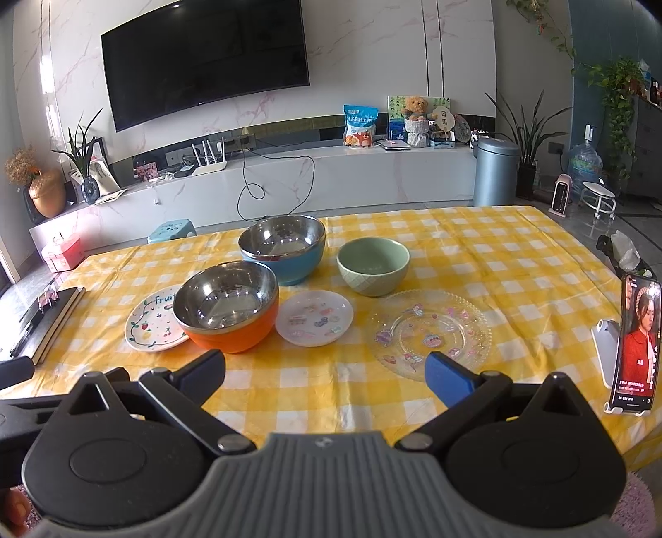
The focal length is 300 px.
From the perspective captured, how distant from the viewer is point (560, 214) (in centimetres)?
147.5

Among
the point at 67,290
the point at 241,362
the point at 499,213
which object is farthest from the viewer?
the point at 499,213

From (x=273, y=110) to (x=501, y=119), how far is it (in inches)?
57.83

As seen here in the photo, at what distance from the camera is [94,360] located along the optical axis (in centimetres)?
35.3

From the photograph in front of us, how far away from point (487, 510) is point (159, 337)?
0.438m

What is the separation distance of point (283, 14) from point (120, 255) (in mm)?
1463

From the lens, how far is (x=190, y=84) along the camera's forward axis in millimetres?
1364

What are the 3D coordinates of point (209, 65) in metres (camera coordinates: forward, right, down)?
(1.313, -0.636, -1.169)

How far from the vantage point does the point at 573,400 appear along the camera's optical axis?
63mm

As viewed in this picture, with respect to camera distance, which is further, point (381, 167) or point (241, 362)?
point (381, 167)

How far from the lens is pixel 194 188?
61.71 inches

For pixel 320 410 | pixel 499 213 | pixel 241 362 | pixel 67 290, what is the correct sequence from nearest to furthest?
pixel 320 410 → pixel 241 362 → pixel 67 290 → pixel 499 213

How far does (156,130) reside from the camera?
156.7 centimetres

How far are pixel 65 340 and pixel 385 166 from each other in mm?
1586

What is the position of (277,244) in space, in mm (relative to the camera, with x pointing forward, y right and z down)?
(480, -75, -54)

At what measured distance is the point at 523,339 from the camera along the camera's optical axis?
0.323 m

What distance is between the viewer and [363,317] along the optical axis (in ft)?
1.287

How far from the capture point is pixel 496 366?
302 millimetres

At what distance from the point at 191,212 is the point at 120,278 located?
120.9 cm

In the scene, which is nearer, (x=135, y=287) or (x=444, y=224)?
(x=135, y=287)

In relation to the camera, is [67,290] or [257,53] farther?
[257,53]

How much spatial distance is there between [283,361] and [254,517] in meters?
0.317

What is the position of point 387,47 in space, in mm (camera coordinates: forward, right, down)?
(1388, 354, -1326)
